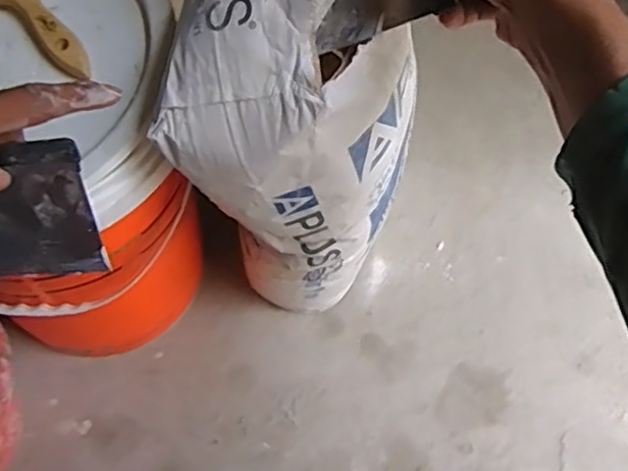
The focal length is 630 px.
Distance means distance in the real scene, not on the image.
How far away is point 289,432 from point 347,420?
0.234 ft

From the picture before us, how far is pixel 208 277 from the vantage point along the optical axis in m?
0.832

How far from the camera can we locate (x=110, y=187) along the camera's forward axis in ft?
1.569

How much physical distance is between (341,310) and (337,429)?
0.150m

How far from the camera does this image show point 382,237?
2.883 ft

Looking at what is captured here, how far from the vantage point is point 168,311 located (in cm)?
77.8

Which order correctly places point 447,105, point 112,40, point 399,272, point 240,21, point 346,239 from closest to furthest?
point 240,21
point 112,40
point 346,239
point 399,272
point 447,105

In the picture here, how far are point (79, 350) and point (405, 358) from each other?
1.310 feet

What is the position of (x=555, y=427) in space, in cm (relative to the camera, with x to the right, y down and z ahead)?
(28.7, 23.0, 77.7)

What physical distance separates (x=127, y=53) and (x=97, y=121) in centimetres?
7.2

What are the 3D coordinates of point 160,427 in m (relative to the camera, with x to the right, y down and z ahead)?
(-0.183, 0.228, 0.748)

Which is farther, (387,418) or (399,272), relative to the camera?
(399,272)

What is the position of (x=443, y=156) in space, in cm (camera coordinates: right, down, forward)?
(19.1, -11.7, 94.3)

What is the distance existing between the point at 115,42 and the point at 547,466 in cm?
65.5

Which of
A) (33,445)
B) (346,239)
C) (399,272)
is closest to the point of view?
(346,239)

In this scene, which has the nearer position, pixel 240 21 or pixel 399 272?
pixel 240 21

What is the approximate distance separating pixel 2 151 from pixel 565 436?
2.289 feet

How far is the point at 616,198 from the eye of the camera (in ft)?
0.967

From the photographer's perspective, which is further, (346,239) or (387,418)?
(387,418)

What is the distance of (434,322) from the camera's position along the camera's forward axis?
2.736 feet

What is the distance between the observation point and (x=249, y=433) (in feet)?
2.471

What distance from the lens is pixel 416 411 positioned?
77.4 cm

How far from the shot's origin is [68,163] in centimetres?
34.6
